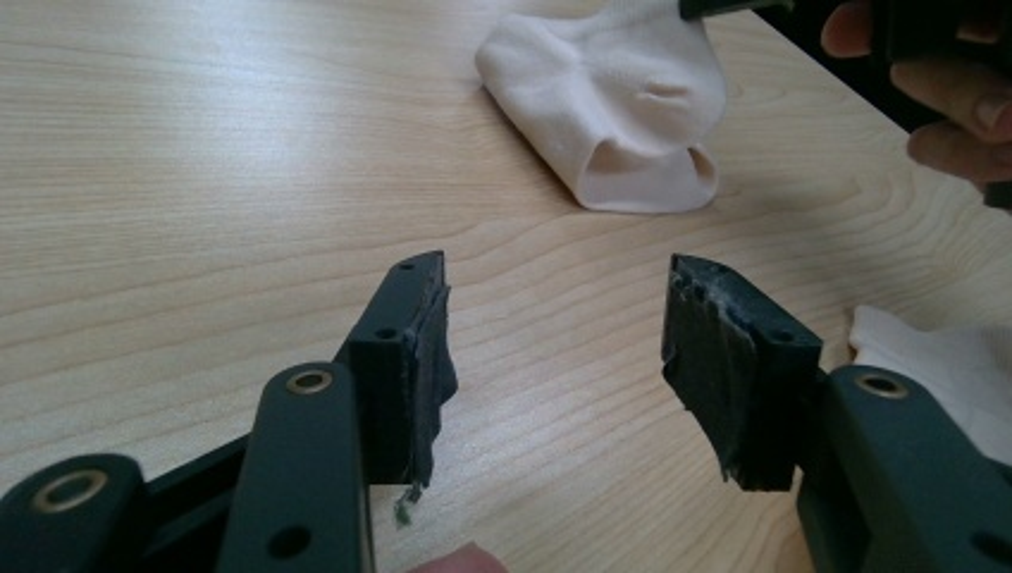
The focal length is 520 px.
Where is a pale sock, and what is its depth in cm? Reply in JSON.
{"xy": [605, 79], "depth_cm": 20.1}
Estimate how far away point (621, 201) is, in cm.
20.6
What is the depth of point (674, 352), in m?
0.10
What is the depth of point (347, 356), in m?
0.07
